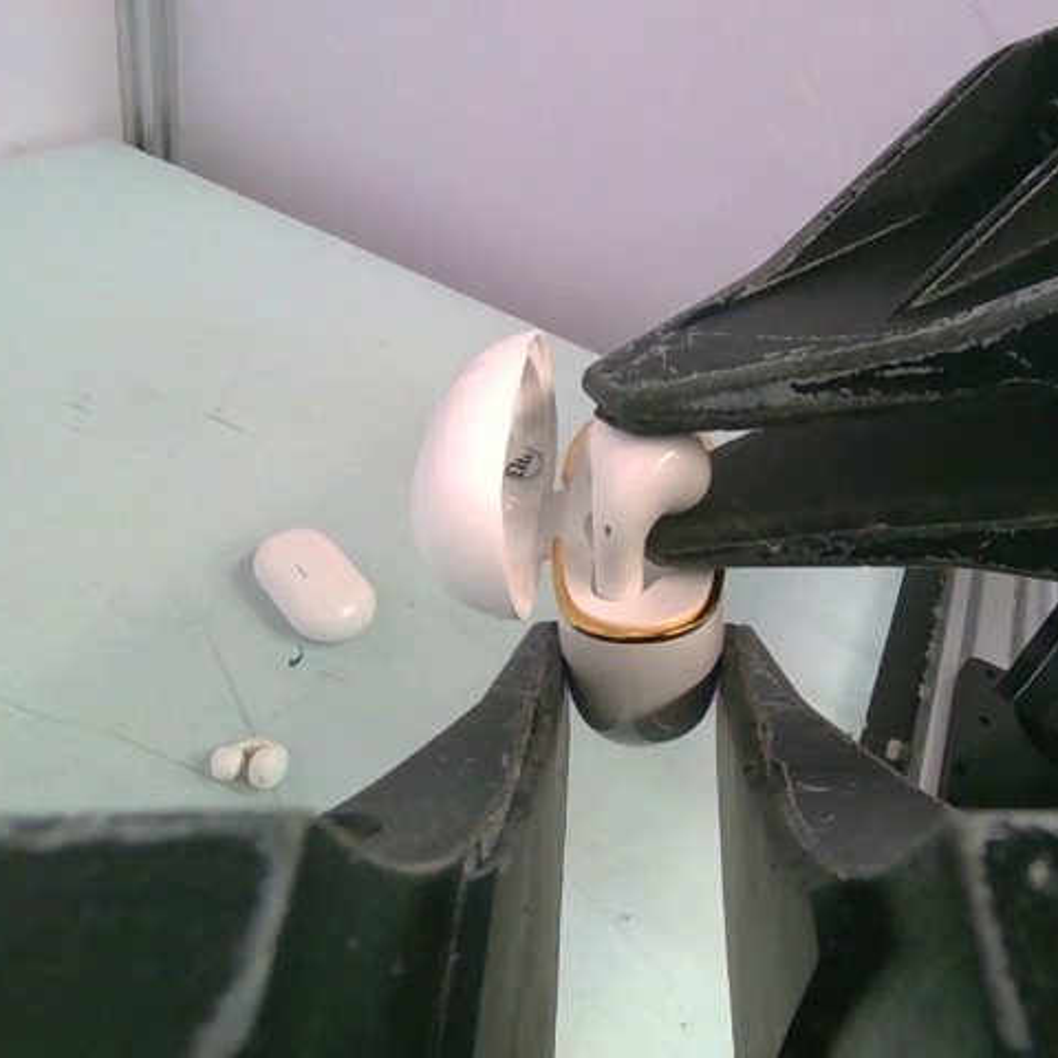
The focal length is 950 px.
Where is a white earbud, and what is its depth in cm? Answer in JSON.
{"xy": [651, 472], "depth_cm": 11.1}
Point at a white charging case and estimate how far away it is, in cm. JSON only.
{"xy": [501, 497], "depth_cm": 11.1}
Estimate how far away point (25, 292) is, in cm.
56.8
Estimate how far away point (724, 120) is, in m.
0.640
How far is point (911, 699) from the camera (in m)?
0.520
